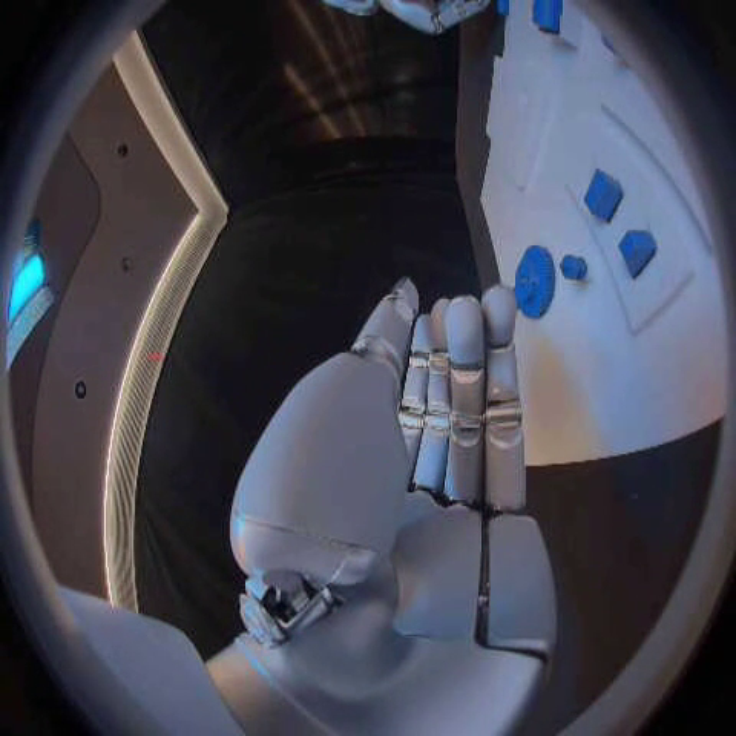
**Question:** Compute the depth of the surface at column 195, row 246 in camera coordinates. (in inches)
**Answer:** About 39.9 inches

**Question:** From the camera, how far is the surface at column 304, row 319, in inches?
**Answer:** About 30.1 inches

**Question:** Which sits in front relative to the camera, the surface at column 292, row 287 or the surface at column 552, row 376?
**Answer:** The surface at column 552, row 376

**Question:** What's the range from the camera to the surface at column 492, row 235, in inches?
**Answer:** About 10.8 inches

